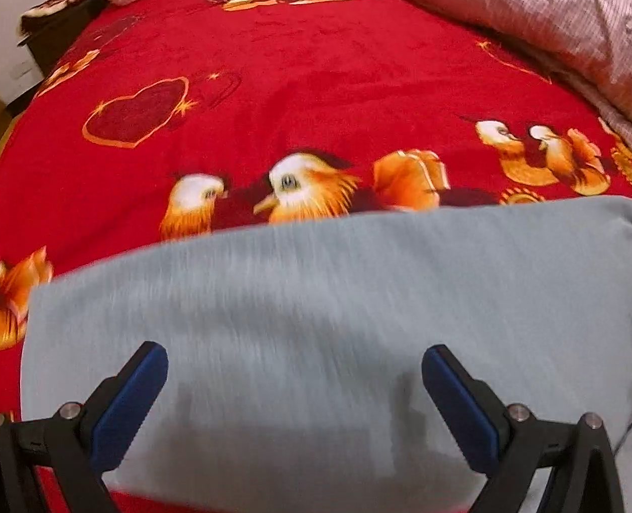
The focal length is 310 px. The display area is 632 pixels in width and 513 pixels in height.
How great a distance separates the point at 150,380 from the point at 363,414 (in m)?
0.10

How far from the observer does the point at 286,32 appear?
14.11 inches

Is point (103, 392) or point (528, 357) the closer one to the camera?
point (103, 392)

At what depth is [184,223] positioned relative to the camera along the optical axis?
19.3 cm

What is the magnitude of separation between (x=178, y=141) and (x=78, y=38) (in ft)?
3.06

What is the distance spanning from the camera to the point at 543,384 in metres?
0.14

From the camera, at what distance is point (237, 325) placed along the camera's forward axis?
0.16 metres

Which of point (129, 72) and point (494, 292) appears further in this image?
point (129, 72)

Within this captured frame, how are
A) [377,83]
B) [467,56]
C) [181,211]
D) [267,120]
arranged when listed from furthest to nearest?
[467,56], [377,83], [267,120], [181,211]

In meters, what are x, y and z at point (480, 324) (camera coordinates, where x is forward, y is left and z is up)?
(0.160, -0.098, -0.040)

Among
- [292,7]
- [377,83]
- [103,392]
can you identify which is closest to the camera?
[103,392]

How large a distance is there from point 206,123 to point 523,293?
11.51 inches

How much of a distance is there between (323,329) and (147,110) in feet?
0.99

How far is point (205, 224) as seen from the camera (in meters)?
0.19

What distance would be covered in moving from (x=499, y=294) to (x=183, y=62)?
447 mm

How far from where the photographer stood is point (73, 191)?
218 mm

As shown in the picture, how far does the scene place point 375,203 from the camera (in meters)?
0.20

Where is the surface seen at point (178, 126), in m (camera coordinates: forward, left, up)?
(0.254, 0.129, 0.126)

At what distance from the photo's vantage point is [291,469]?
0.13m

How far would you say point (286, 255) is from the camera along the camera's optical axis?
0.585 feet

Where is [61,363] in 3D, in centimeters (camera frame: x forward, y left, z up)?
(14.2, 16.6, -7.2)

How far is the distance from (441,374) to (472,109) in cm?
28.0

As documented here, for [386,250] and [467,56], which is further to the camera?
[467,56]
